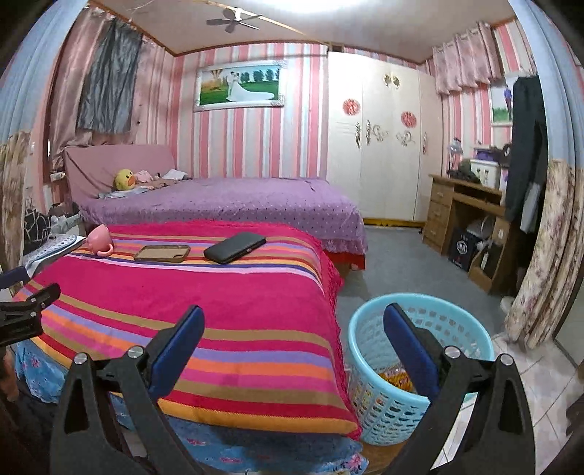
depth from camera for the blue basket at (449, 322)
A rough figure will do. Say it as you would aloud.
thirty-three centimetres

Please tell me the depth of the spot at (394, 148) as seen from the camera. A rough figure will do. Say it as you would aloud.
two hundred thirty-five centimetres

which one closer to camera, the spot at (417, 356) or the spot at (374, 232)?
the spot at (417, 356)

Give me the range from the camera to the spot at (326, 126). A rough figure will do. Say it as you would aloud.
two hundred eighty-four centimetres

